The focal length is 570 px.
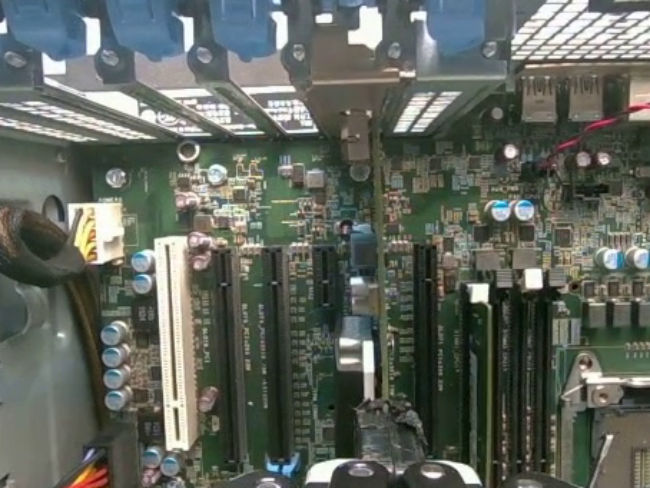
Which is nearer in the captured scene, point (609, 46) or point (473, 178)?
point (609, 46)

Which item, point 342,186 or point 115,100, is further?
point 342,186

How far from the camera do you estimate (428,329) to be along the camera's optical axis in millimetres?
230

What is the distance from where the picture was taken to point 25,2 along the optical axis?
0.111 meters

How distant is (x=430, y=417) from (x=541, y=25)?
0.157 metres

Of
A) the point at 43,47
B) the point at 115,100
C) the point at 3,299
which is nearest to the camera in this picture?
the point at 43,47

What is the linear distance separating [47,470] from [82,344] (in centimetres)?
5.0

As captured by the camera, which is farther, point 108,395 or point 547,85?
point 108,395

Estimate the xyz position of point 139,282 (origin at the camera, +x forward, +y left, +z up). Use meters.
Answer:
(0.232, 0.075, -0.016)

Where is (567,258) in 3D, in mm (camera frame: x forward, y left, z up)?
(228, -101, -6)

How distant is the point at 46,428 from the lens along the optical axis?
212 mm

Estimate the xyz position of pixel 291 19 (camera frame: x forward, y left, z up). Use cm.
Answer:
(12.0, 0.7, 4.7)

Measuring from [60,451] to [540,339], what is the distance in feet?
0.642

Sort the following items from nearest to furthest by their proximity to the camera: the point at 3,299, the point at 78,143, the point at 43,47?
the point at 43,47 < the point at 3,299 < the point at 78,143

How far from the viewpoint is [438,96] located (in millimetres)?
140

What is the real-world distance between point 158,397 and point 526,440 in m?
0.156

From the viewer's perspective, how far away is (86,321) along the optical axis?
0.234m

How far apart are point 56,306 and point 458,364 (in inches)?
6.39

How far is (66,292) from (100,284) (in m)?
0.014

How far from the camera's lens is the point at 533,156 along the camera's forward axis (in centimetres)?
22.3

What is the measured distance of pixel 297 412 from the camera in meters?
0.239

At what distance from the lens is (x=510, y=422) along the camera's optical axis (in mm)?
231

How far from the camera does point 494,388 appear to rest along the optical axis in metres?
0.230
